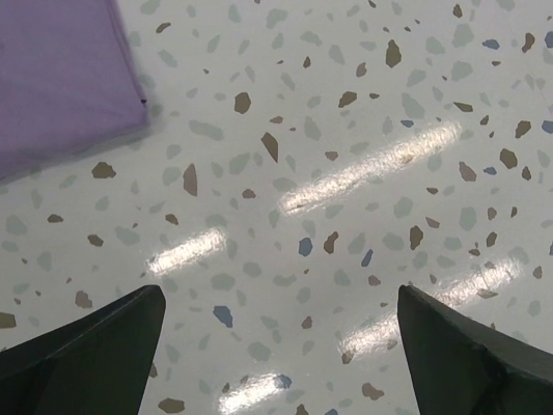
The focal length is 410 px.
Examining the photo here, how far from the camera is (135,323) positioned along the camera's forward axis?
12.3 centimetres

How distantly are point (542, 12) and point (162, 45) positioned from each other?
13.56 inches

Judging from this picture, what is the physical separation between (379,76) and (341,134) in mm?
63

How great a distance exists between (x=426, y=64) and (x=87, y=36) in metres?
0.285

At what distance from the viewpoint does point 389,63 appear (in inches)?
14.10

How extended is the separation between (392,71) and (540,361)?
324 millimetres

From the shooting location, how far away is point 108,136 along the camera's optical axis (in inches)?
13.09

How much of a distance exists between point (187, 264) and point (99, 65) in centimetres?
17.2

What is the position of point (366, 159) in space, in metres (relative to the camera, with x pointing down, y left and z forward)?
(-0.042, -0.079, 0.349)

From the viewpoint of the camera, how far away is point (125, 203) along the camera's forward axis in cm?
34.7

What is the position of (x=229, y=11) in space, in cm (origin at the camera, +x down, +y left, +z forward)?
(-17.1, 4.0, 36.4)

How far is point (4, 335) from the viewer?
0.337m

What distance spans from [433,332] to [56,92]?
0.335 meters

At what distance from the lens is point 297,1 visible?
1.197 ft

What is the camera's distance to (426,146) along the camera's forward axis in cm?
35.0

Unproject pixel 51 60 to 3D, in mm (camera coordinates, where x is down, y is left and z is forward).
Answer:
(-116, 178, 335)

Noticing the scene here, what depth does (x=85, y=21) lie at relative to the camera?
0.339 metres

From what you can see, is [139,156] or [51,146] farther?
[139,156]

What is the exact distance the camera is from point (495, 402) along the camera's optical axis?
0.072 metres
